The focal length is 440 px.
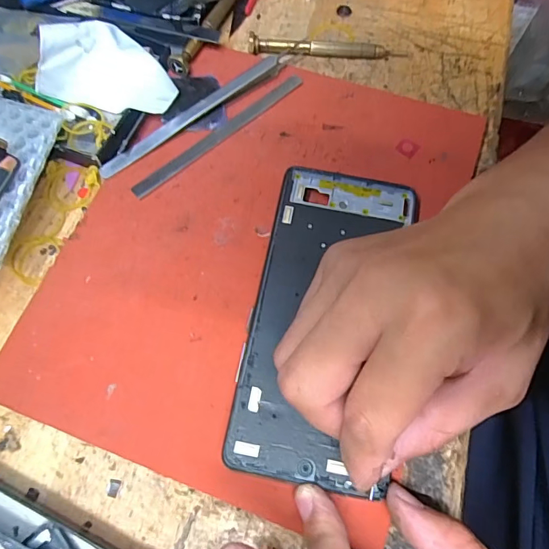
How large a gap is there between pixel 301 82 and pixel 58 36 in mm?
145

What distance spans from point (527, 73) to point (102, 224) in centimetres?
45.9

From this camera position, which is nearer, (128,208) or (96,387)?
(96,387)

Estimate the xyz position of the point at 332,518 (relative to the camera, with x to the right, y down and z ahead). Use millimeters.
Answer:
(23, 97, 173)

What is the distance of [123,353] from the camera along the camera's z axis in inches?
8.53

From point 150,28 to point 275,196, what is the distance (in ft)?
0.481

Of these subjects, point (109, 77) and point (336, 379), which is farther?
point (109, 77)

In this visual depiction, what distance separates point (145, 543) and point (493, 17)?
0.381m

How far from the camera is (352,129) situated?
266 millimetres

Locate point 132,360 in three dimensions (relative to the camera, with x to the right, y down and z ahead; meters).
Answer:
(-0.071, 0.043, 0.216)

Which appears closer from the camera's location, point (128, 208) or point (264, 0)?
point (128, 208)

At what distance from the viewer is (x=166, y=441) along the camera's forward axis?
0.202 metres

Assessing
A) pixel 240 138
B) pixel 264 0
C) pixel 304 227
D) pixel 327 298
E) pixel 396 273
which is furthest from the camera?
pixel 264 0

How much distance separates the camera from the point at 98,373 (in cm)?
21.3

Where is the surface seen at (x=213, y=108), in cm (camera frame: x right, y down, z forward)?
(-3.7, -10.2, 26.6)

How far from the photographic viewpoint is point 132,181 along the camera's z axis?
25.2cm

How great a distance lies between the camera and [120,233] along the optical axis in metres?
0.241

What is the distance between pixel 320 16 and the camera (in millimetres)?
304

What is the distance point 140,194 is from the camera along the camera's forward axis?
24.9 cm

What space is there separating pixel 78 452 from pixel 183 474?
52 millimetres

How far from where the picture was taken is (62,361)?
0.703 ft

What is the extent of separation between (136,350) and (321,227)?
115mm

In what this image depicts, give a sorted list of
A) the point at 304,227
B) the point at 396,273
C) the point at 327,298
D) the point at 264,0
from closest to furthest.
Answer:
the point at 396,273, the point at 327,298, the point at 304,227, the point at 264,0
